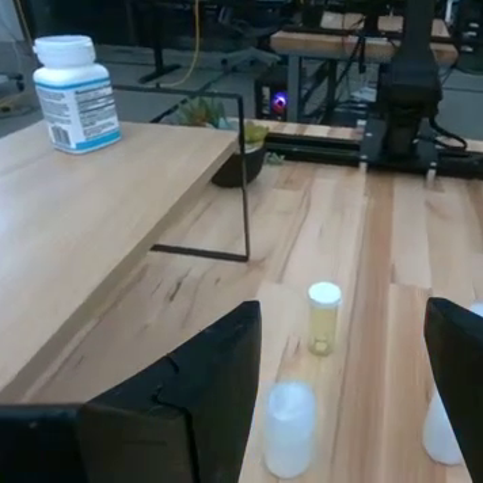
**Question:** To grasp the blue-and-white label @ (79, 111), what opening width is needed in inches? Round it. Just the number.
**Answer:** 2

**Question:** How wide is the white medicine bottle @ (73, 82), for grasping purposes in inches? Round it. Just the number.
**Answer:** 2

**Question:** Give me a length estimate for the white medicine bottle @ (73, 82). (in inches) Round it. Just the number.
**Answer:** 3

